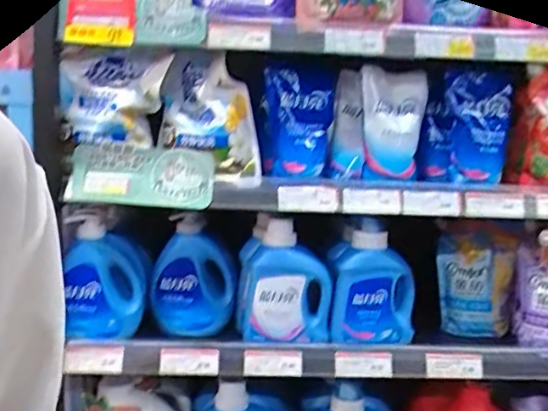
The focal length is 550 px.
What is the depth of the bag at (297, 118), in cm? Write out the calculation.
Edge pixels: (300, 63), (290, 177)
Physical span ≈ 19.5 cm
Span in the image = √((300 - 290)² + (177 - 63)²) = 114 px
Depth = focal length × physical span / span in the image = 550 × 19.5 / 114 = 94.1 cm
